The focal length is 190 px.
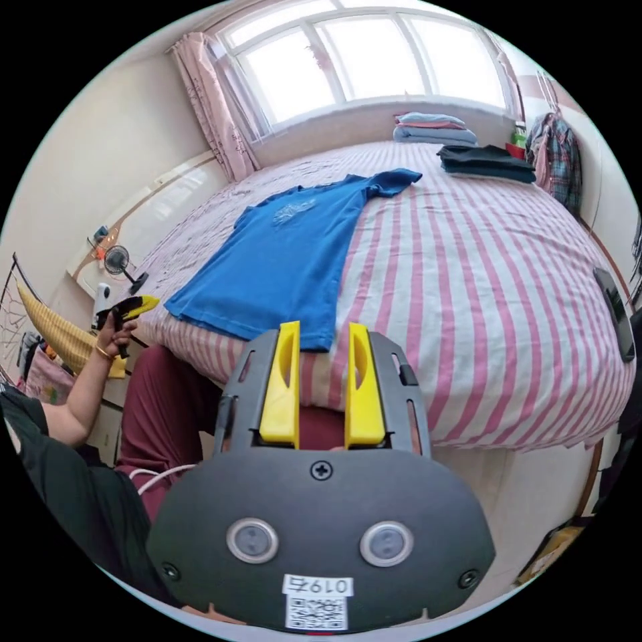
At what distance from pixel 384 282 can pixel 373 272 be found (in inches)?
1.49

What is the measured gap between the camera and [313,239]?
468mm

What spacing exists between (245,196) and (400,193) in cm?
133.7

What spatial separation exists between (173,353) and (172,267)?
664 millimetres

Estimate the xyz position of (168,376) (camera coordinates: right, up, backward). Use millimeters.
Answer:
(-532, -171, -503)

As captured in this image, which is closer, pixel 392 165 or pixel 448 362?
pixel 448 362

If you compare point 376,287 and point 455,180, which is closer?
point 376,287

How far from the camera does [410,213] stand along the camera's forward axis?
424 millimetres

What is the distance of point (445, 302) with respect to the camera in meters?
0.25

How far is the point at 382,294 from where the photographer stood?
30.2 centimetres

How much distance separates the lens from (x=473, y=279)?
256mm

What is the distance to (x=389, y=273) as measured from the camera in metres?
0.33

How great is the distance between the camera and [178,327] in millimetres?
482

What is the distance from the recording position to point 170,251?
3.805 feet

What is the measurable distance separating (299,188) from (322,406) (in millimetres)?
1031

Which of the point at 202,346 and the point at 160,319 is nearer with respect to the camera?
the point at 202,346

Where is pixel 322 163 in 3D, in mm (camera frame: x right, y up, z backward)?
(-8, 1287, -1165)

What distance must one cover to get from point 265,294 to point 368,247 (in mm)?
249

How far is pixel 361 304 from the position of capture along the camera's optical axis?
305 mm

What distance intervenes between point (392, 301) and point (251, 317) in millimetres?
265

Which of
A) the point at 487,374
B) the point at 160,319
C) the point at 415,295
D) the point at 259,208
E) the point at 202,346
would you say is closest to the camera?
the point at 487,374

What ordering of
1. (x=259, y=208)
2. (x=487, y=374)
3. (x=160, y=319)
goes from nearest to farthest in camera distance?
(x=487, y=374), (x=160, y=319), (x=259, y=208)

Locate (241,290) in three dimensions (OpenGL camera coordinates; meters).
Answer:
(-0.197, 0.086, -0.420)
